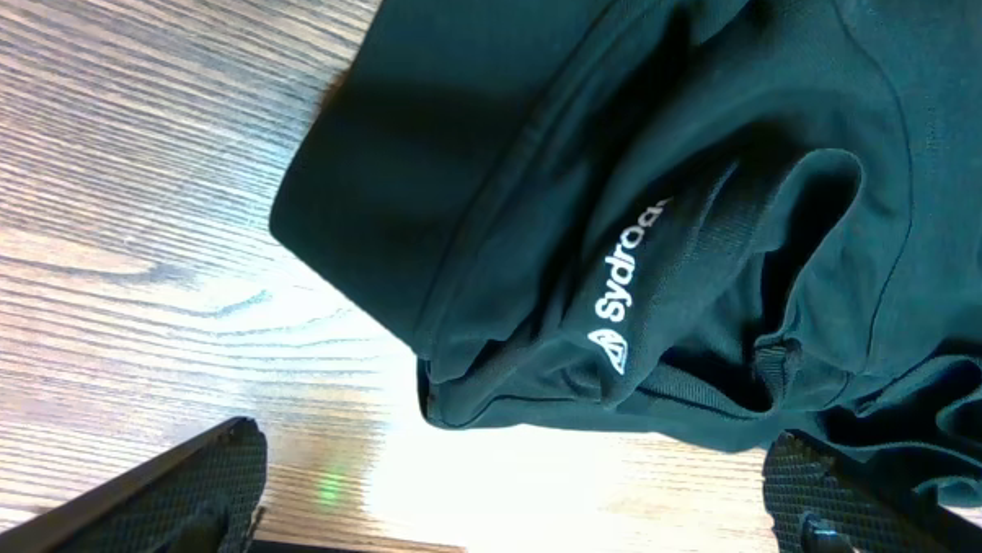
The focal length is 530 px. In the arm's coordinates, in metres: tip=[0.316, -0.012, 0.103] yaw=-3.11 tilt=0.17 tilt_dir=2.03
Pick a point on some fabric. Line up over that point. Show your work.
Fabric: pixel (659, 185)
Going straight down, the gripper lands at: (498, 219)
Gap right in the picture ≈ 0.045 m
Gap up in the picture ≈ 0.014 m
Picture right, in the arm's axes = (cos(yaw), sin(yaw)) = (cos(-3.11), sin(-3.11)) = (-1.000, -0.032)
Picture up, in the arm's axes = (-sin(yaw), cos(yaw)) = (0.032, -1.000)
Move = gap right × picture right + gap up × picture up = 0.045 × (-1.000, -0.032) + 0.014 × (0.032, -1.000) = (-0.045, -0.015) m
Target = tip + move = (0.316, -0.012) + (-0.045, -0.015) = (0.271, -0.027) m
Distance to move = √((-0.045)² + (-0.015)²) = 0.047 m
Lined up before the move (within 0.02 m)? 0.047 ≥ 0.02, so no
